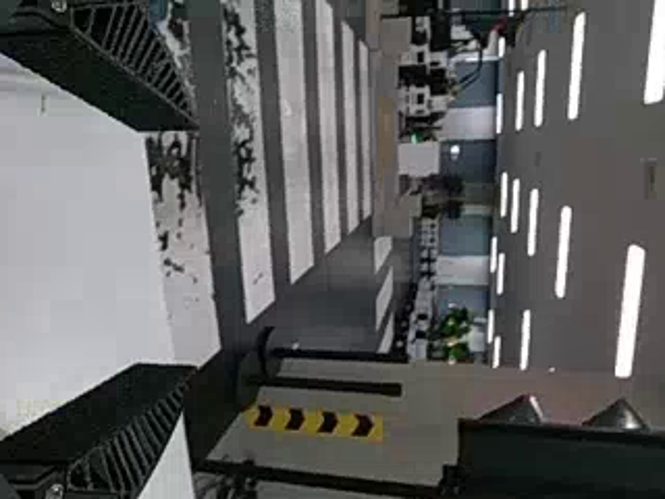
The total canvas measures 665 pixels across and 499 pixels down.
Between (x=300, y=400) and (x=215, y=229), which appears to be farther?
(x=300, y=400)

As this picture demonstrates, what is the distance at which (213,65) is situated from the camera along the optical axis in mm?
2185

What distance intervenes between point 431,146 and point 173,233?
24.328ft

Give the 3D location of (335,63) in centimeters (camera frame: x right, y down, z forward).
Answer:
(3.6, -182.2, 439.3)

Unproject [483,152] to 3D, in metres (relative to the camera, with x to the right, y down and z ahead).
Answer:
(4.516, -2.898, 13.226)

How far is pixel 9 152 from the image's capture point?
40.5cm

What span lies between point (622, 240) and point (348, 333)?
2.929 m

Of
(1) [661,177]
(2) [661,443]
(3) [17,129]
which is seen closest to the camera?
(3) [17,129]

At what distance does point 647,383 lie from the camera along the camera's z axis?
8.653 ft

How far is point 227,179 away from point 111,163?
186.6 centimetres

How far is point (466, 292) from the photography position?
1398.0 cm

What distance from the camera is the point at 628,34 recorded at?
3941 millimetres

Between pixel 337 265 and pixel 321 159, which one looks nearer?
pixel 321 159

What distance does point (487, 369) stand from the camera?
9.654ft

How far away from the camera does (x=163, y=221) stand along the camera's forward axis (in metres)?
1.841

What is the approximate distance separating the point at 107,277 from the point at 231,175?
194.3cm

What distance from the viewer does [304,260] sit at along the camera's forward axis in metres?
3.591

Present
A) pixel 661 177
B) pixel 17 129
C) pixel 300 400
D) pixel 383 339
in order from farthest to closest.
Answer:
pixel 383 339
pixel 661 177
pixel 300 400
pixel 17 129

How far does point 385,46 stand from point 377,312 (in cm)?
397.2

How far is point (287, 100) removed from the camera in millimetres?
3143

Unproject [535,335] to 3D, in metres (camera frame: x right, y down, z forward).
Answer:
(3.498, 1.490, 7.575)

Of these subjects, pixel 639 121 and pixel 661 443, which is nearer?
pixel 661 443

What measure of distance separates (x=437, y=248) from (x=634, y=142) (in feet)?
34.216
